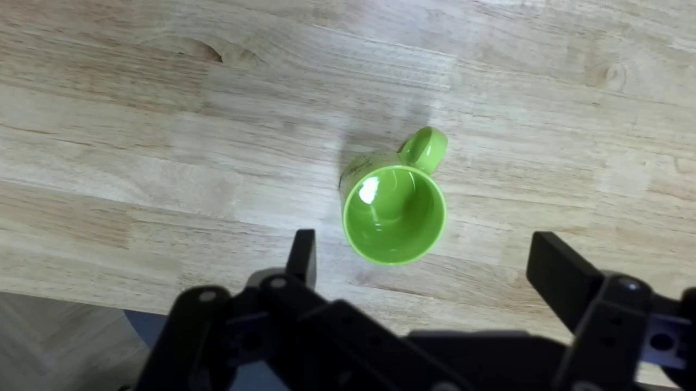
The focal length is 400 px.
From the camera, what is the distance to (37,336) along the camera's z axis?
1.19 metres

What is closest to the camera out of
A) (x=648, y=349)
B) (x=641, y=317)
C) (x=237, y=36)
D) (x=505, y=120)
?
(x=641, y=317)

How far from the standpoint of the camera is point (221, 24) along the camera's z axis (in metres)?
0.37

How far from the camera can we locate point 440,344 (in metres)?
0.09

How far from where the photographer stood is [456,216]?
428mm

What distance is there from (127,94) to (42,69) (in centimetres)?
7.7

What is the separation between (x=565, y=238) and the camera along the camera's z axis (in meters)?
0.44

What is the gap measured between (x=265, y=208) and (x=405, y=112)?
0.567 feet

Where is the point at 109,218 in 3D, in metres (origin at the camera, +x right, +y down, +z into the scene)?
(-0.245, 0.021, 0.408)

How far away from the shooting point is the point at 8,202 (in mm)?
398

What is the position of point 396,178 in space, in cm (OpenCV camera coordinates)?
(4.7, -1.9, 40.3)

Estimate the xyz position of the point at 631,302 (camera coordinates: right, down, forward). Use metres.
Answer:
(0.075, 0.028, 0.107)

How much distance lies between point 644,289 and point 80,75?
445 mm

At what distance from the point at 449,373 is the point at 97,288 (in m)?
0.46

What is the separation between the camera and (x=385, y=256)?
13.46 inches

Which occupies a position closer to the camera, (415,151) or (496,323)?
(415,151)

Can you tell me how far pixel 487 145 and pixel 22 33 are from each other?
0.45 metres

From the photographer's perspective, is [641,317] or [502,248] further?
[502,248]

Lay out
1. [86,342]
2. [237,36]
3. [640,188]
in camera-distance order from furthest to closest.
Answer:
[86,342], [640,188], [237,36]

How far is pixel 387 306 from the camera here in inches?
17.80

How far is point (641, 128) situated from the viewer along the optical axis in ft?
1.35

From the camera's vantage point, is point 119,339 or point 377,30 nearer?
point 377,30

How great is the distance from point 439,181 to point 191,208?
257mm
